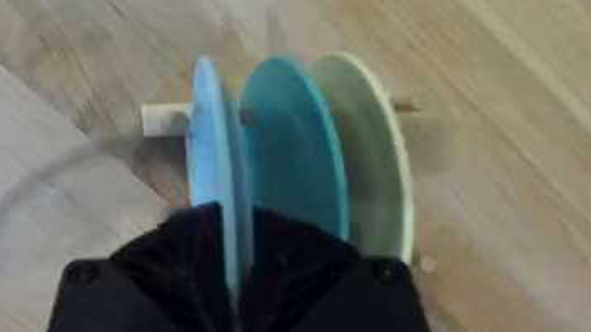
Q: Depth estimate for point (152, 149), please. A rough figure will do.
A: 30cm
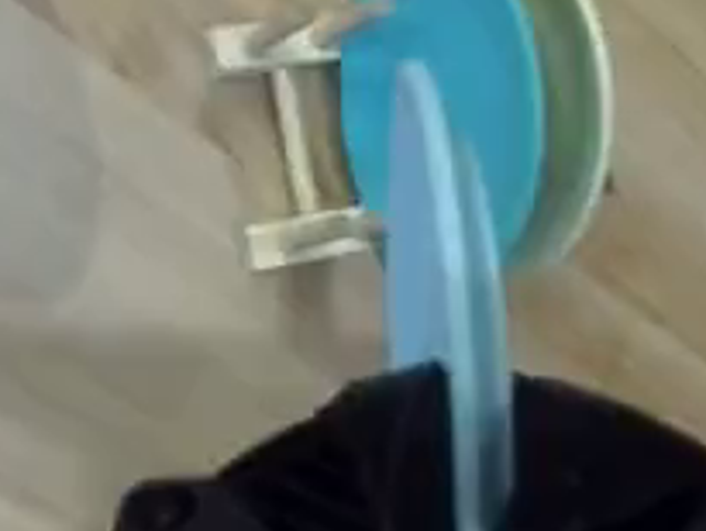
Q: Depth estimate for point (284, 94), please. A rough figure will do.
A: 44cm
